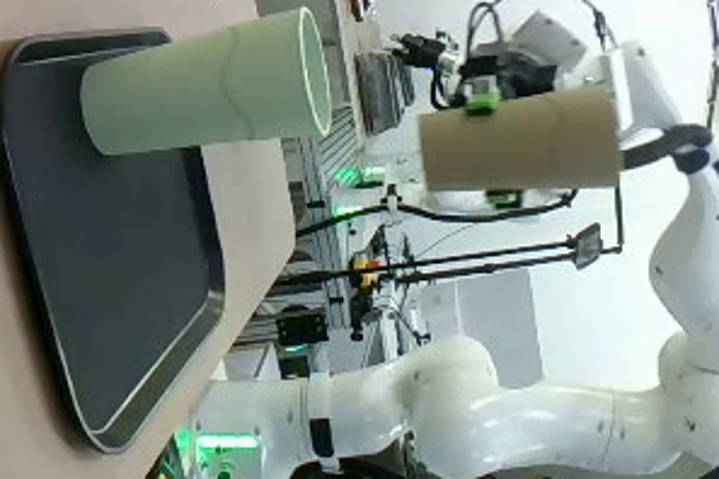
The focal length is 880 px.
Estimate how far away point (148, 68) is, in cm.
55.1
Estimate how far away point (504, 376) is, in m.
2.590
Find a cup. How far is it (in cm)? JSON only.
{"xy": [248, 81], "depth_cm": 53.6}
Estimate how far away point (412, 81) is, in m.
2.837
